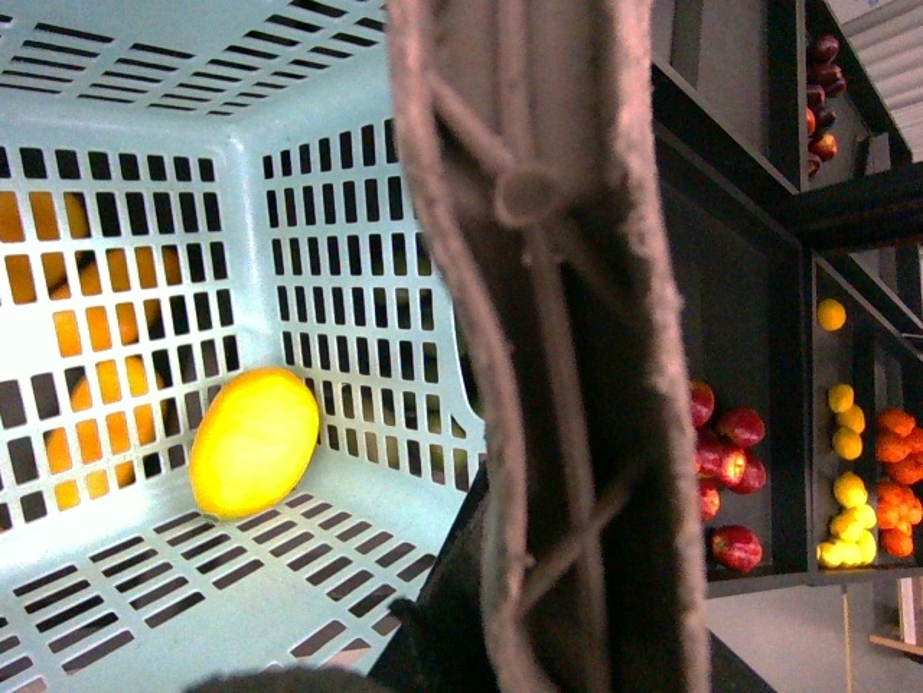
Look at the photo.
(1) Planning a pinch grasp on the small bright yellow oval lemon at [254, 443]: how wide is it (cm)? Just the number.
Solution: 6
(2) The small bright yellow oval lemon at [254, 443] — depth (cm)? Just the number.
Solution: 30
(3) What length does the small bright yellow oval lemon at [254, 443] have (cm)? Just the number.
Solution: 8
